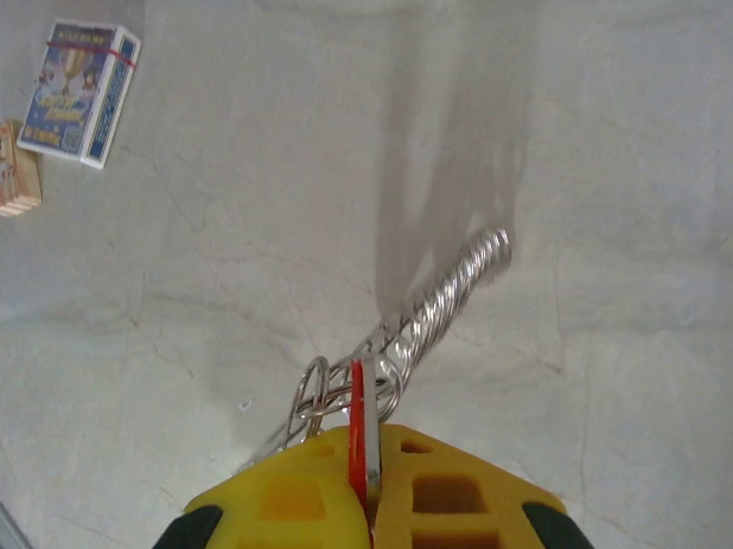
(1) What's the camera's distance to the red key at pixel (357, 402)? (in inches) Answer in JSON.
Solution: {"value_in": 2.8}
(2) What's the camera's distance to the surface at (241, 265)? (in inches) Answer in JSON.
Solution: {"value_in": 10.3}
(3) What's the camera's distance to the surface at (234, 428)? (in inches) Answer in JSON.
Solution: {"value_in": 9.9}
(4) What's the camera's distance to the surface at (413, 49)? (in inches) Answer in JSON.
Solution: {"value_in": 9.8}
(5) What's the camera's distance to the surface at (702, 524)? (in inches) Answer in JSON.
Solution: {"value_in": 7.4}
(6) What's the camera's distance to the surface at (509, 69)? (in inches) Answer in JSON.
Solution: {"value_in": 9.1}
